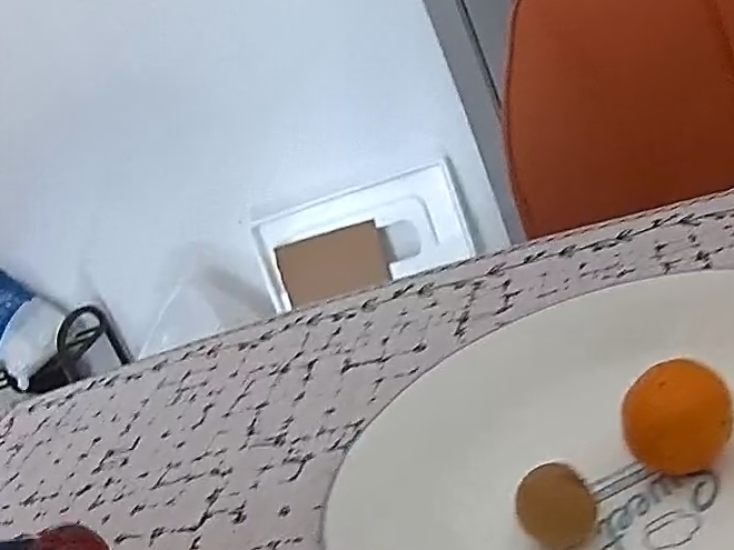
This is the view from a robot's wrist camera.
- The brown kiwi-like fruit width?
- Approx. 2.9 centimeters.
